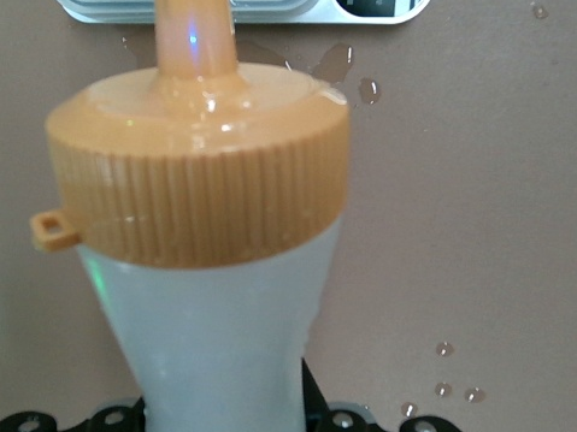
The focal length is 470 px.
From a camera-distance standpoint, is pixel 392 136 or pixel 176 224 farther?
pixel 392 136

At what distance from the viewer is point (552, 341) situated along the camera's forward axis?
28.9 centimetres

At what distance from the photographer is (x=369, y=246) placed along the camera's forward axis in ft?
0.950

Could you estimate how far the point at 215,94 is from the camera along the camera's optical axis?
0.088 m

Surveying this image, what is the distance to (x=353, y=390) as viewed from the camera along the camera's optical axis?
12.49 inches

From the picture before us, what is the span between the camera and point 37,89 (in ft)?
0.960

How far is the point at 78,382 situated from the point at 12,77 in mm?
225

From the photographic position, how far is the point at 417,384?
12.18 inches

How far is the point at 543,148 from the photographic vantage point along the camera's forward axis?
261 millimetres

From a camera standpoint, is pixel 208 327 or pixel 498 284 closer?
pixel 208 327

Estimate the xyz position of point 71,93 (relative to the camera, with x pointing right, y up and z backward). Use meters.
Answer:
(-0.139, 0.079, -0.291)

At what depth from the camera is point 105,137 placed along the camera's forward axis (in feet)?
0.249

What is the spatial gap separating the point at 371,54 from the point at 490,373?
8.33 inches

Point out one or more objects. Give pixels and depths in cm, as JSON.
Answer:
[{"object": "sauce bottle", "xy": [215, 331], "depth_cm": 8.9}]

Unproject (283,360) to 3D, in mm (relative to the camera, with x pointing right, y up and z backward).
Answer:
(-1, -33, -108)

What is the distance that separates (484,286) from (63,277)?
283 mm

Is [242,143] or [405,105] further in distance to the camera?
[405,105]

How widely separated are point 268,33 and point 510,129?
14.6 centimetres
